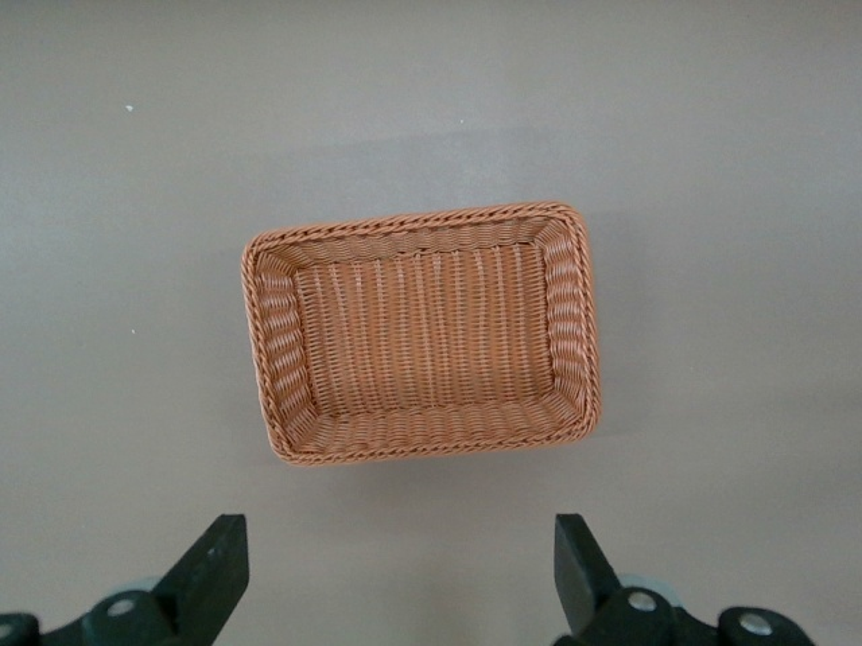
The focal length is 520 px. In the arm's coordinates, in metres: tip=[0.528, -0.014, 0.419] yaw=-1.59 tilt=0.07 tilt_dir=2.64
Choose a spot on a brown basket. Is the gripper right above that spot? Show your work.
Brown basket: at (428, 333)
Spot straight below the gripper: (438, 327)
Error right in the picture ≈ -0.011 m
Error up in the picture ≈ -0.006 m
Picture right, in the arm's axes = (cos(yaw), sin(yaw)) = (cos(-1.59), sin(-1.59)) = (-0.019, -1.000)
Picture up, in the arm's axes = (-sin(yaw), cos(yaw)) = (1.000, -0.019)
Move = error right × picture right + error up × picture up = -0.011 × (-0.019, -1.000) + (-0.006) × (1.000, -0.019) = (-0.006, 0.011) m
New position = tip + move = (0.528, -0.014) + (-0.006, 0.011) = (0.522, -0.003) m
Length of the move = √((-0.006)² + 0.011²) = 0.013 m
Lined up (within 0.02 m)? 0.013 < 0.02, so yes
